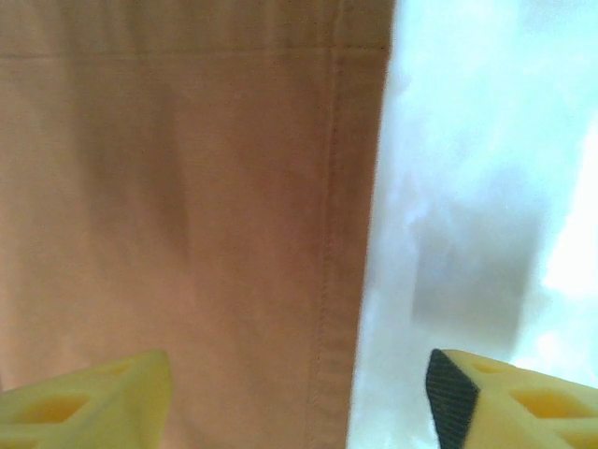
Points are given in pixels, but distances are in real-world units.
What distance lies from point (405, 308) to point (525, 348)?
0.033 metres

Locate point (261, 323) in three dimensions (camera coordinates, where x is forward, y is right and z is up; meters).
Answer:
(0.123, -0.013, -0.031)

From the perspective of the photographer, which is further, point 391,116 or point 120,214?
point 120,214

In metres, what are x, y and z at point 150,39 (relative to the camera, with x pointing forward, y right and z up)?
(0.107, -0.044, 0.056)

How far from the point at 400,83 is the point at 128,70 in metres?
0.082

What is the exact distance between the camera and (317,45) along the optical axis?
0.301ft

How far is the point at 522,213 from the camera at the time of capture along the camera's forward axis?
0.294 ft

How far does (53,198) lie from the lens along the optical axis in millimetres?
138

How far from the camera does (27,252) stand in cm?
15.1

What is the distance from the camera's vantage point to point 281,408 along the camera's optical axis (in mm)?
130

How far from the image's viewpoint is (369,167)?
9.8 centimetres

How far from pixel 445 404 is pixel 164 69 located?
117mm

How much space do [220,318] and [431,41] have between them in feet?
0.342

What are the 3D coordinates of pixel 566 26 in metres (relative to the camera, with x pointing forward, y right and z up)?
(0.077, 0.057, 0.043)

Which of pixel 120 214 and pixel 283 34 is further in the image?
pixel 120 214

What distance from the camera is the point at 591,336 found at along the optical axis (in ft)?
0.303

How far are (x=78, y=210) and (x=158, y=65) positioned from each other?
6.3 cm

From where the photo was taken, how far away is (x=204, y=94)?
0.350ft

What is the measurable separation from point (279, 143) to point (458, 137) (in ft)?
0.153

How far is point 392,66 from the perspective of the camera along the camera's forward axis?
0.090 m

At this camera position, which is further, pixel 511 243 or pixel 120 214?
pixel 120 214
